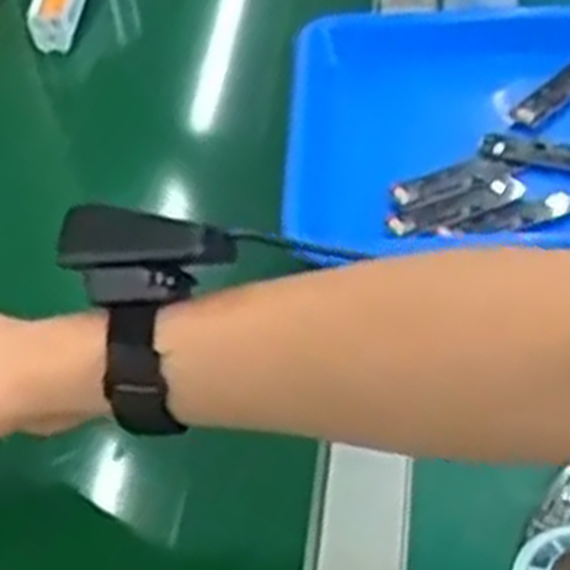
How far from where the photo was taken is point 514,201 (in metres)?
0.691

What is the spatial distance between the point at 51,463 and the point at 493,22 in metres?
0.434

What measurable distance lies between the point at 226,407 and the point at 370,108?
1.418 ft

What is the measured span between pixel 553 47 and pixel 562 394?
1.548 ft

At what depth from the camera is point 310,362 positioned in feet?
1.443

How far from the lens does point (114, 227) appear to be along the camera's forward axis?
0.480 m

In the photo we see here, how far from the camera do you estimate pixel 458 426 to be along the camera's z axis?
442mm

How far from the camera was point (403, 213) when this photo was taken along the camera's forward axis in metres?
0.687

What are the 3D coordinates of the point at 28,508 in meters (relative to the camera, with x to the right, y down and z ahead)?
(-0.137, 0.120, 0.621)

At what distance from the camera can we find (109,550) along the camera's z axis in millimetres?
632

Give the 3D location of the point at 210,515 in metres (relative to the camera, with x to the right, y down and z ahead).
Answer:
(-0.041, 0.127, 0.629)

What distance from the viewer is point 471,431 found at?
442 mm

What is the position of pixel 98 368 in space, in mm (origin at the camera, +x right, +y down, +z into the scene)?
(-76, 35, 477)

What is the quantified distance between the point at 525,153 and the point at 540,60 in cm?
15.0

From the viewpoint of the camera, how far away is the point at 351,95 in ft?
2.762

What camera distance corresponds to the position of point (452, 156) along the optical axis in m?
0.903
